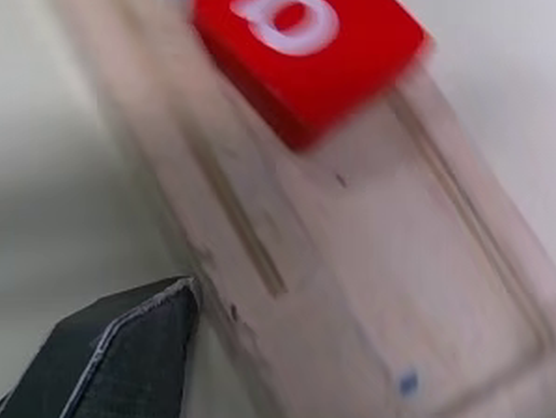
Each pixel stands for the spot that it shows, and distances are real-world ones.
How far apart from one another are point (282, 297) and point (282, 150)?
24mm

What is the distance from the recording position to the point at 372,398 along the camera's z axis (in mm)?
97

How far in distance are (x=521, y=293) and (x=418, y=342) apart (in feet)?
0.070

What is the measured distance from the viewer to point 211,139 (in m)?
0.110

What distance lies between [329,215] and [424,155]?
0.022 m

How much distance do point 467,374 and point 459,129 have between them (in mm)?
44

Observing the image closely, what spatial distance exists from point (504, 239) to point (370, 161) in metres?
0.025

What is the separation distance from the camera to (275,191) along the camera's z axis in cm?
10.9

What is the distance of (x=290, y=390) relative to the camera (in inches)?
3.76

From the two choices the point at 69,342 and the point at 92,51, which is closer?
the point at 69,342

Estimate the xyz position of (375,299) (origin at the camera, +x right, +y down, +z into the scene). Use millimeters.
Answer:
(14, 13, 105)

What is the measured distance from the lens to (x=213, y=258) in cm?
10.1

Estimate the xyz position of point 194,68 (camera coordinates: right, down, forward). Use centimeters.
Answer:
(-1.2, -2.1, 11.5)

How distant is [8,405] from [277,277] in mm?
44

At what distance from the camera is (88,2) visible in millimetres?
115

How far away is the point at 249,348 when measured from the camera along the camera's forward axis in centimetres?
9.7

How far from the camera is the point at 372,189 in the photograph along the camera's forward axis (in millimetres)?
115

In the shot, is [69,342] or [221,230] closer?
[69,342]

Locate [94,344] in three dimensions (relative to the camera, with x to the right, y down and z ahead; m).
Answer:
(-0.019, 0.014, 0.075)

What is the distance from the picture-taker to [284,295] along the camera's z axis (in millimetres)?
101
